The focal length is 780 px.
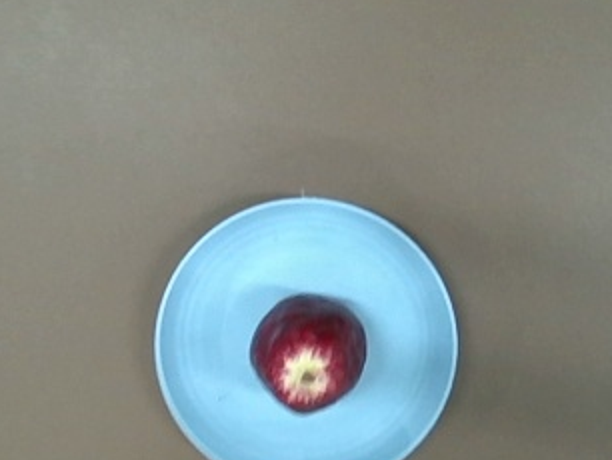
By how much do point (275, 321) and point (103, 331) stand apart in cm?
13.6

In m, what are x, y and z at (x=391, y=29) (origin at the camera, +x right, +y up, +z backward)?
(0.055, 0.130, -0.512)

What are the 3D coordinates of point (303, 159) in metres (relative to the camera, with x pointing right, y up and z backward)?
(-0.002, 0.047, -0.522)

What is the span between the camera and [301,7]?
511 millimetres

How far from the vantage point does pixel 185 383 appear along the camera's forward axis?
52.6cm

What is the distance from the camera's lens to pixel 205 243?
0.51m

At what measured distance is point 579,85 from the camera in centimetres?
51.6

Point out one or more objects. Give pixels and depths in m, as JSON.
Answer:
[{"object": "apple", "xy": [309, 353], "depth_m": 0.452}]

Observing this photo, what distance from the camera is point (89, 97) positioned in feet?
1.70

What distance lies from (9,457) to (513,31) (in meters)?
0.46

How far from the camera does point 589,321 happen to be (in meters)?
0.54

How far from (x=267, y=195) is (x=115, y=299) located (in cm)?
12.8

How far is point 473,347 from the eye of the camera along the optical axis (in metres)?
0.54

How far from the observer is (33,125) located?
0.52 metres

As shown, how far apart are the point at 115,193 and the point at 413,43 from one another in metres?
0.22
